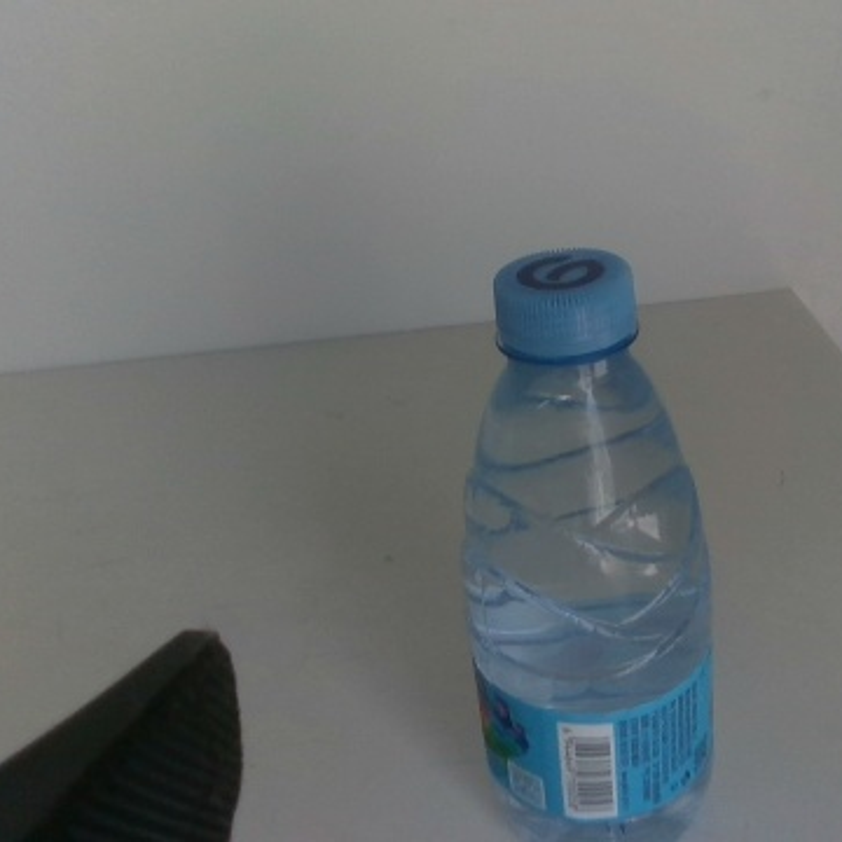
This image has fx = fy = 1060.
> Would the blue cap make it through a 4 centimeters-wide passage? Format: JSON
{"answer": true}
> What's the camera's distance to the bottle (centimeters)? Format: JSON
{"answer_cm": 24.5}
